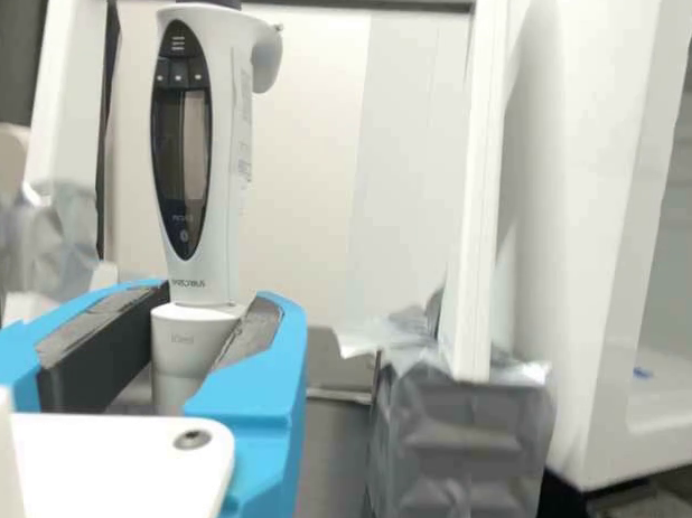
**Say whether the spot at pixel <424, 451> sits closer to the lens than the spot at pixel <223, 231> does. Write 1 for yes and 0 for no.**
0

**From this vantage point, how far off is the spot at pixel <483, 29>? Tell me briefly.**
In this image, the depth of the spot at pixel <483, 29> is roughly 0.297 m.

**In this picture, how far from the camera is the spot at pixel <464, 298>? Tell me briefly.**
The distance between the lens and the spot at pixel <464, 298> is 0.280 m.

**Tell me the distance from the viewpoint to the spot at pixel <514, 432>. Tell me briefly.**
From where the picture was taken, the spot at pixel <514, 432> is about 0.284 m away.

